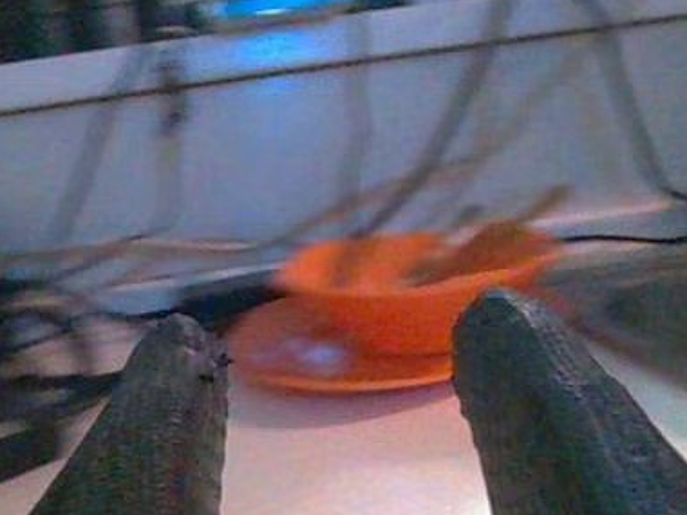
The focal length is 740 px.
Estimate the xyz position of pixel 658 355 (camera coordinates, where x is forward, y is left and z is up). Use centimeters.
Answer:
(43.5, -18.2, -5.7)

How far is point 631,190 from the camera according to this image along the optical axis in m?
0.667

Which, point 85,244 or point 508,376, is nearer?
point 508,376

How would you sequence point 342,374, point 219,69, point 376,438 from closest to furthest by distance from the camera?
point 376,438
point 342,374
point 219,69

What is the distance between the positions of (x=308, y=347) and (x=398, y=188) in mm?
205

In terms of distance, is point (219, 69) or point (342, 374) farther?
point (219, 69)

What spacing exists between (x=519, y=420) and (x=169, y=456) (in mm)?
37

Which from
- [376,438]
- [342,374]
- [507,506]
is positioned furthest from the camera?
[342,374]

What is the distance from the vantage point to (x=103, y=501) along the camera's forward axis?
6.3 centimetres

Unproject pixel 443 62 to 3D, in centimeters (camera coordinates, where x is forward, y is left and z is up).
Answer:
(62.5, -8.2, 16.1)

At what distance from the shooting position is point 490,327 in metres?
0.095

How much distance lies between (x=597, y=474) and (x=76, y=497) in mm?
46

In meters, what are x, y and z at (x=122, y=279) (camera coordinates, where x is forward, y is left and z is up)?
(0.621, 0.191, -0.019)

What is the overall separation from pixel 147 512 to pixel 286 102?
1.878 ft

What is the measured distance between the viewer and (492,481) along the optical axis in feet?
0.294

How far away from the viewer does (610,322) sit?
1.637 feet

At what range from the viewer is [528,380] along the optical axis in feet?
0.258

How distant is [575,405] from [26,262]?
1.945ft

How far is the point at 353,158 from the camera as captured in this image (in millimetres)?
627

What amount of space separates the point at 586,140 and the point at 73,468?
644 millimetres

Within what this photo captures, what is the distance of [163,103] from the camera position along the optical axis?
0.601 m

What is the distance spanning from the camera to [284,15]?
1.894ft

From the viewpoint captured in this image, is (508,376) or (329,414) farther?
(329,414)
